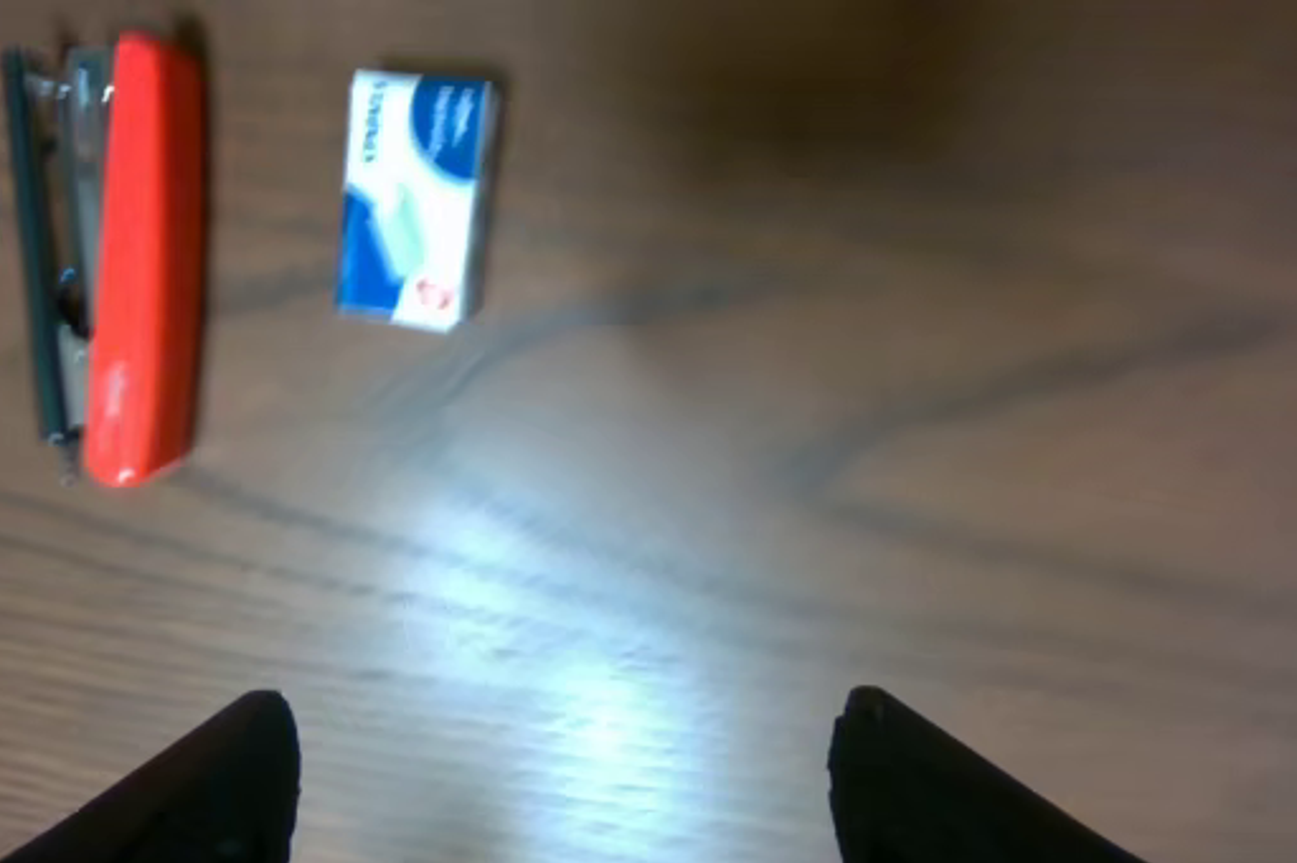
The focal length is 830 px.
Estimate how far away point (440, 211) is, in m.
0.18
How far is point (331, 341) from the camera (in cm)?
20.6
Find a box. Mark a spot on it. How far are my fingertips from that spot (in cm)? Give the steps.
Where the fingertips would meet: at (556, 755), depth ~ 9.5 cm
Box: at (422, 125), depth ~ 17.6 cm
Forward = object depth - fingertip depth = 17.6 - 9.5 = 8.1 cm
Right of the fingertips ~ -2.9 cm
Down from the fingertips ~ -10.5 cm
Total distance = sqrt(forward**2 + right**2 + down**2) = sqrt(8.1**2 + (-2.9)**2 + (-10.5)**2) = 13.6 cm
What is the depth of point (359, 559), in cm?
21.7
